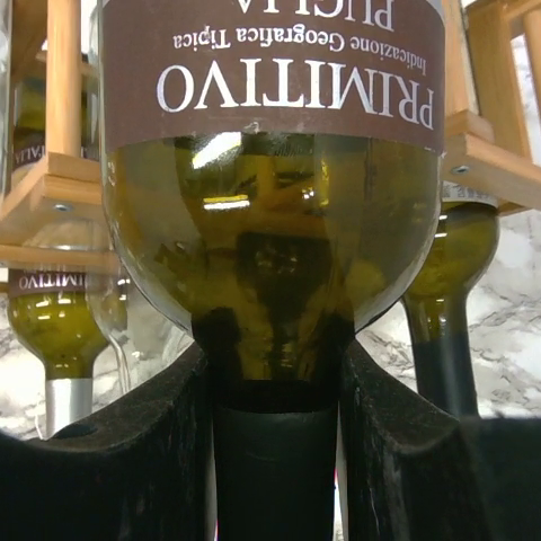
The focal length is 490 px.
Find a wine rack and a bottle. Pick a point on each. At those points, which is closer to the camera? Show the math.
Wine rack: at (488, 160), depth ~ 17.8 cm
Bottle: at (272, 102), depth ~ 8.6 cm
Comparison: 8.6 < 17.8
Closer to the camera: bottle
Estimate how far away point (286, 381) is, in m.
0.110
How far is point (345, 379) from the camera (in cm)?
10.5
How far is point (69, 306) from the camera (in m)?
0.305
